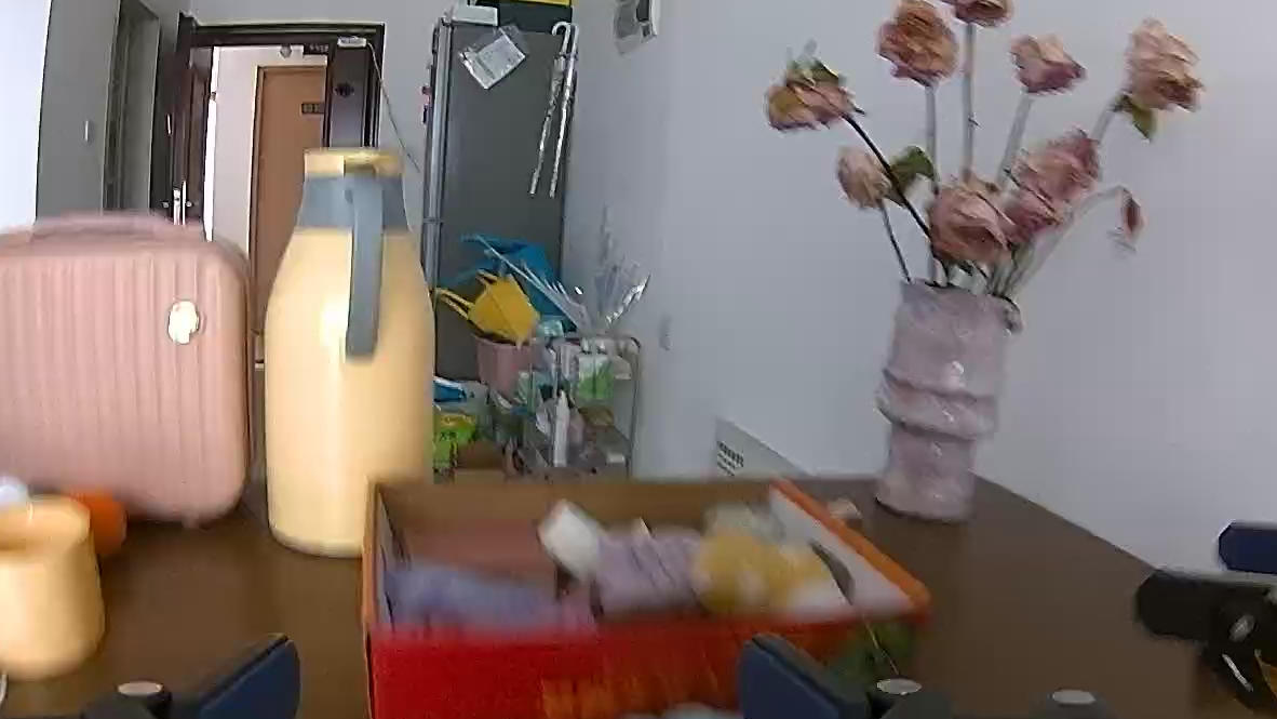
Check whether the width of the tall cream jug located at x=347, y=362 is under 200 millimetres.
yes

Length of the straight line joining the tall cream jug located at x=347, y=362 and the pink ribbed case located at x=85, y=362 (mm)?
About 223 millimetres.

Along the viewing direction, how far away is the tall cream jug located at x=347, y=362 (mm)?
588 millimetres, roughly.

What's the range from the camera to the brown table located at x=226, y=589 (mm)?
The brown table located at x=226, y=589 sits about 557 millimetres away.

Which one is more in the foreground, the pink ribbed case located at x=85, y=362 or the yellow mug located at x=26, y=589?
The yellow mug is the nearer one.

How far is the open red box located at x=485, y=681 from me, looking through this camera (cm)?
It's about 39.6 centimetres away.

